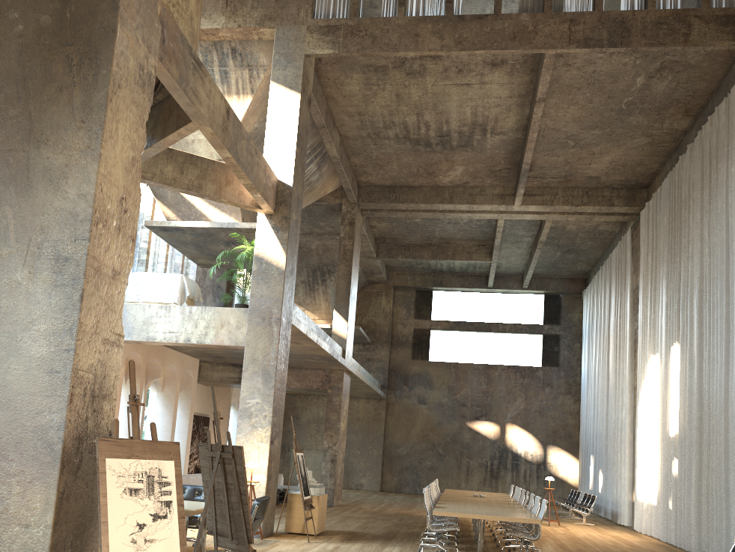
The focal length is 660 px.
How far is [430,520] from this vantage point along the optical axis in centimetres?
1033

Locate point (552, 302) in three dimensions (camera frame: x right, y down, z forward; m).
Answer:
(7.77, 1.14, 27.72)

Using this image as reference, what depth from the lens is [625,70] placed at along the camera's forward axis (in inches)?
537

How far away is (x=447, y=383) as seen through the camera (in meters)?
27.4

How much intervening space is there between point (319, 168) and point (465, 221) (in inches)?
244

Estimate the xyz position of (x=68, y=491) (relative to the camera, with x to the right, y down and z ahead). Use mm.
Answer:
(-2065, 1477, 4376)

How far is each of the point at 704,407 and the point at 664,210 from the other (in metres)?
5.72

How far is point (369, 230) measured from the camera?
23.1 metres

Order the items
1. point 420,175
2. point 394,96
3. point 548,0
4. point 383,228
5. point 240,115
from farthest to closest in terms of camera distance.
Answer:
point 383,228, point 420,175, point 394,96, point 240,115, point 548,0

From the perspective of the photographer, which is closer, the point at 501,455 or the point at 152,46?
the point at 152,46

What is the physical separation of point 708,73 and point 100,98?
12.4 metres

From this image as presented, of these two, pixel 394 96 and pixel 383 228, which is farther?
pixel 383 228

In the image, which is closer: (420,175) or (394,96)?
(394,96)

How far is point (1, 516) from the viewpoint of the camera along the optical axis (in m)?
4.26

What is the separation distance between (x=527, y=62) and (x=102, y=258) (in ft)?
35.7

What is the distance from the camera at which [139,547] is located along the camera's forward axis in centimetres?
423

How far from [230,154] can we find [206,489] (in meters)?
5.20

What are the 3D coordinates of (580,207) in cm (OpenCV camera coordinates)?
(600, -188, 1899)

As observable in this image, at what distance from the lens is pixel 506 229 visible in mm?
22672

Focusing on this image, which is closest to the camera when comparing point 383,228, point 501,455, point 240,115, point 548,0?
point 548,0

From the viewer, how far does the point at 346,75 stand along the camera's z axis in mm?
14520

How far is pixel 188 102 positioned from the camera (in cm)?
854

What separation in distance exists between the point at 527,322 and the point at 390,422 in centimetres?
3086
